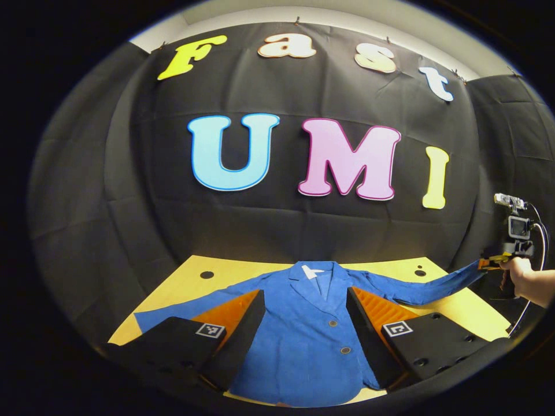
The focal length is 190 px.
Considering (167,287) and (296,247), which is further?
(296,247)

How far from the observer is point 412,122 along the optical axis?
0.53m

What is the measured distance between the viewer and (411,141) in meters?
0.55

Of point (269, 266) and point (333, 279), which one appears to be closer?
point (333, 279)

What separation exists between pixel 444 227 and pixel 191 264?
3.892 ft

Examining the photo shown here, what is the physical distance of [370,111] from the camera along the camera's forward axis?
544mm

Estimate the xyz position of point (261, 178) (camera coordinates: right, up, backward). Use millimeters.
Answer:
(-59, 116, -640)

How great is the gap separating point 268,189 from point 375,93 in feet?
2.01

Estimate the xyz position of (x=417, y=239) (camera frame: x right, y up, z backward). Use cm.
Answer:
(62.5, -16.0, -64.6)

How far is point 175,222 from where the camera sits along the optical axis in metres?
0.71

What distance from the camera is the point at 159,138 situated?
62.4cm

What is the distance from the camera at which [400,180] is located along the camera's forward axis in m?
0.59

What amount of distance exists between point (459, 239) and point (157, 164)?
156.6 cm

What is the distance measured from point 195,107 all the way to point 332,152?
57.7cm

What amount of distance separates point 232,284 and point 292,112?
27.89 inches

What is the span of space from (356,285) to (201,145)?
0.78 m

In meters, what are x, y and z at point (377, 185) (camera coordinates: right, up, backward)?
(0.362, 0.096, -0.602)

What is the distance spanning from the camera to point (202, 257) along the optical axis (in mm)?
740

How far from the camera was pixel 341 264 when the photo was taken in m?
0.70

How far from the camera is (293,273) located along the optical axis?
0.60 meters
